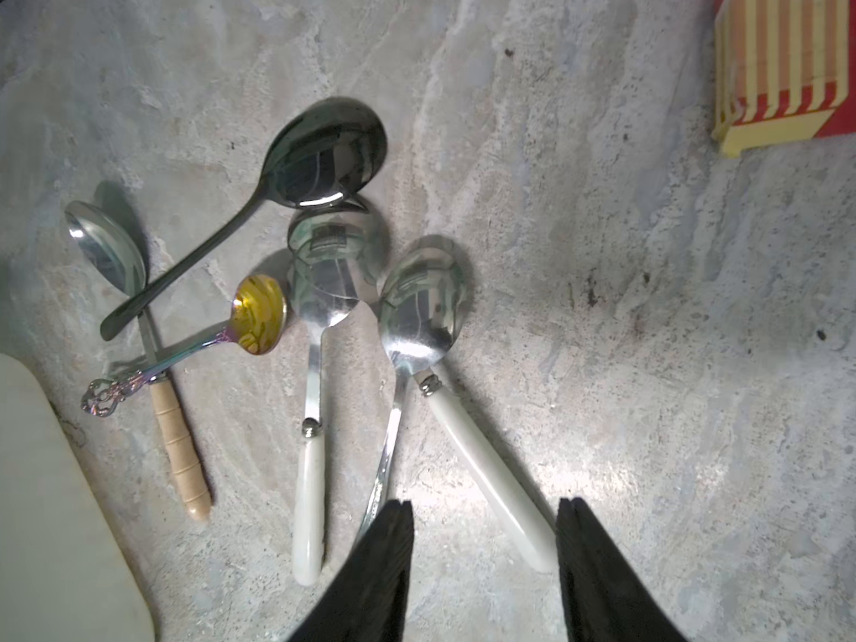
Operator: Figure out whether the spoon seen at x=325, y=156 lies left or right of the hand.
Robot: Left.
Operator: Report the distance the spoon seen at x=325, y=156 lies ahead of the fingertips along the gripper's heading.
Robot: 10.1 cm.
